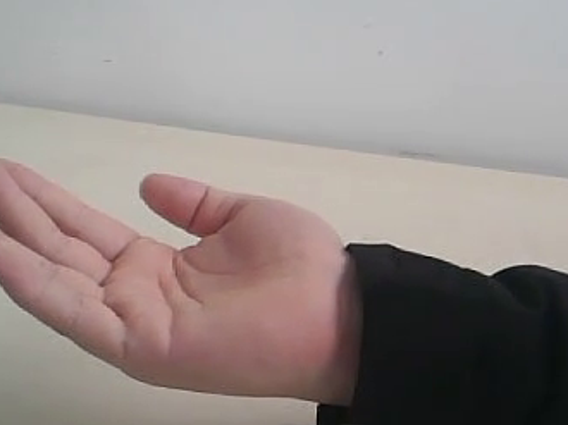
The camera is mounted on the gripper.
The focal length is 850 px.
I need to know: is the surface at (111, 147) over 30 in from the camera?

no

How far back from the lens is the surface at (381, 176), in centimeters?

58.7 cm

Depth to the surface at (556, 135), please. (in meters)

0.636 m

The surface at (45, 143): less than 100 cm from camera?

yes

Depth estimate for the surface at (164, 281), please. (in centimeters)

27.2 cm

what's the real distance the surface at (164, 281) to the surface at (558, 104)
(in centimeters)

43.6 cm

